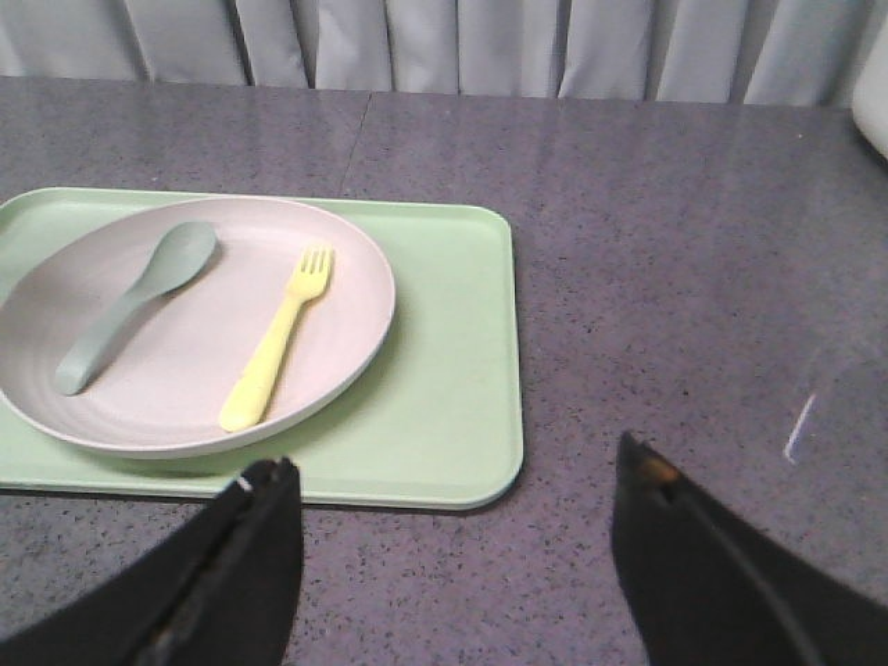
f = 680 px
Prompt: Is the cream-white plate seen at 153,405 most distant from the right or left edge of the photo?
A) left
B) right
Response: B

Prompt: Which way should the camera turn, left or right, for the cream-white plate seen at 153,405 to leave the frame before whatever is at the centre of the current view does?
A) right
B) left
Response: A

